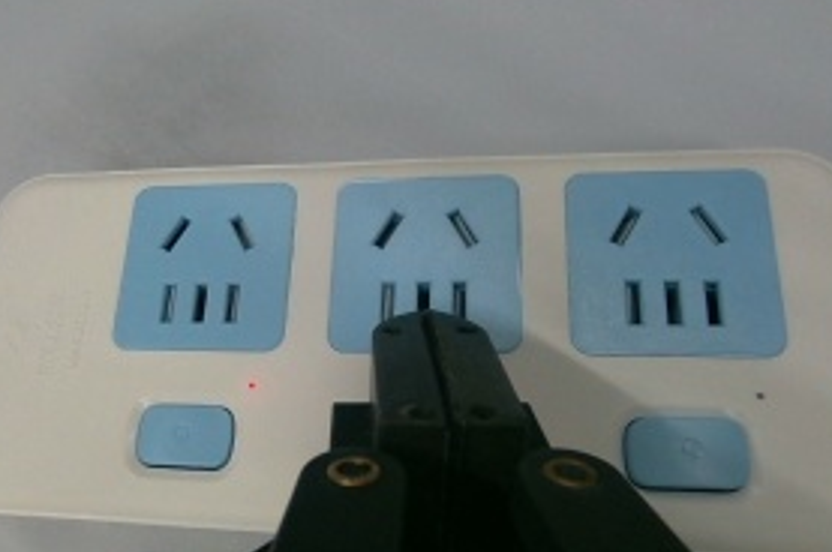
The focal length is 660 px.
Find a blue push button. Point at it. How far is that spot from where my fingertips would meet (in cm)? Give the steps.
Where the fingertips would meet: at (408, 355), depth ≈ 11.2 cm
Blue push button: at (686, 454), depth ≈ 10.1 cm
Forward = object depth − fingertip depth = 10.1 − 11.2 = -1.1 cm
Right of the fingertips ≈ 4.2 cm
Down from the fingertips ≈ 1.5 cm
Total distance = √(forward² + right² + down²) = √((-1.1)² + 4.2² + 1.5²) = 4.6 cm
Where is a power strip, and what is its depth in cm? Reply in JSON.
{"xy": [659, 277], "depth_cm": 11.0}
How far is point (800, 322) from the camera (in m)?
0.104
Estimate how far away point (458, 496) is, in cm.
7.4
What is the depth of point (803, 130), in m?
0.143
